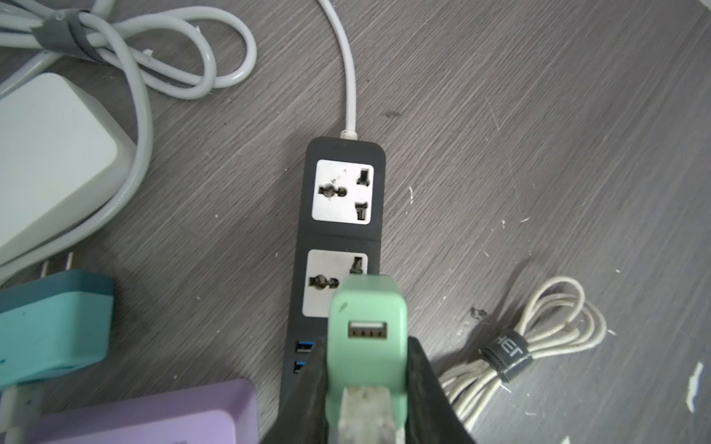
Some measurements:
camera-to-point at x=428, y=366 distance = 7.7 cm
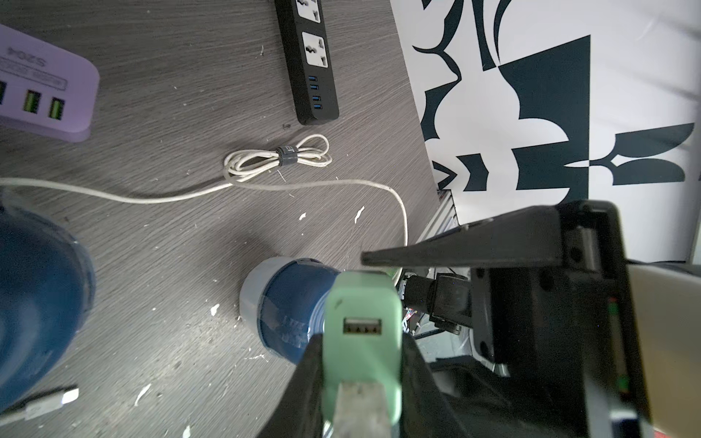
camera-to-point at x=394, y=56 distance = 49.5 cm
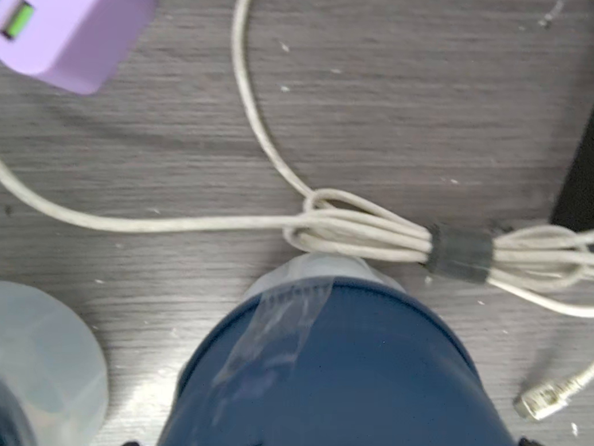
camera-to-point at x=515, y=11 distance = 14.6 cm
